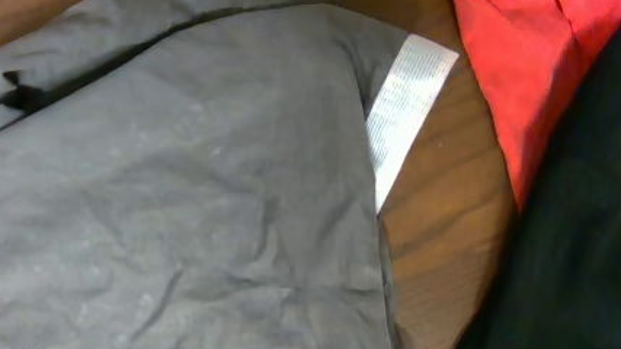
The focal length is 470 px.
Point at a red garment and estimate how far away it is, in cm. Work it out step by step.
Pixel: (543, 9)
Edges: (455, 5), (581, 78)
Span in pixels = sqrt((581 - 455)**2 + (78 - 5)**2) = 146 px
True span ~ 7.3 cm
Depth = focal length * true span / span in pixels = 470 * 7.3 / 146 = 23.5 cm
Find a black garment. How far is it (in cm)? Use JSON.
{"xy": [594, 304], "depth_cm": 24.1}
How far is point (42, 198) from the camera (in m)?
0.25
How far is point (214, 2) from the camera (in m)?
0.24
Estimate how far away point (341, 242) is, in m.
0.25
